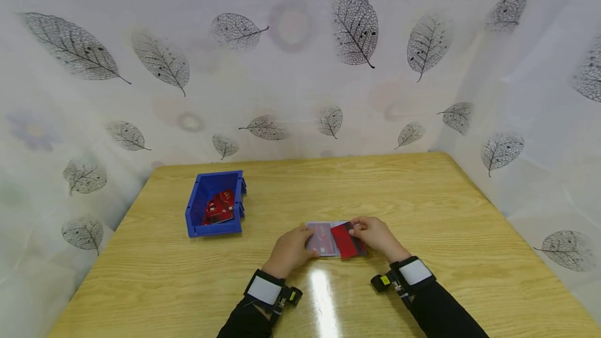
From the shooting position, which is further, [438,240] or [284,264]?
[438,240]

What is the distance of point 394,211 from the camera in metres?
0.587

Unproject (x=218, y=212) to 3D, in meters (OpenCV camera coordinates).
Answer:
(-0.221, 0.128, 0.589)

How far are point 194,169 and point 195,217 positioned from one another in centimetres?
24.0

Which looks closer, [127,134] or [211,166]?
[127,134]

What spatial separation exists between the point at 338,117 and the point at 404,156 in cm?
28.7

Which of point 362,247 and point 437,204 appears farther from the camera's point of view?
point 437,204

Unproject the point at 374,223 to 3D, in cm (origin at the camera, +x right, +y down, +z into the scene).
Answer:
(15.6, 12.9, 47.2)

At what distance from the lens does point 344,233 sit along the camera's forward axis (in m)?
0.520

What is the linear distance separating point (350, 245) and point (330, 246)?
0.156 feet

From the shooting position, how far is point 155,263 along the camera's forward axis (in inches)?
19.63

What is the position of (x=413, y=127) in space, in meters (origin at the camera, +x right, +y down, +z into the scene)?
(0.339, -0.140, 0.671)

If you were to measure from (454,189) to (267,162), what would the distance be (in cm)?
57.1

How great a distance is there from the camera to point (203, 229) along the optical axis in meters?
0.525

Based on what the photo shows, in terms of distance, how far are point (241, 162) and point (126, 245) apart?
379 mm

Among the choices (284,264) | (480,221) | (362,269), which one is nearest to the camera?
(284,264)

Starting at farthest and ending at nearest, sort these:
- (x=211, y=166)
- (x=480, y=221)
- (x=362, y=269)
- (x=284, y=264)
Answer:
(x=211, y=166), (x=480, y=221), (x=362, y=269), (x=284, y=264)

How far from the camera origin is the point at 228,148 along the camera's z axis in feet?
2.291

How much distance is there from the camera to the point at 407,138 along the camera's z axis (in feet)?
2.319

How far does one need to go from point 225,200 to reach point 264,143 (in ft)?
0.724

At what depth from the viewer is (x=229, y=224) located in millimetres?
528

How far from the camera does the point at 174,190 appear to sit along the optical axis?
0.672 meters

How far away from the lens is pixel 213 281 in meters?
0.470
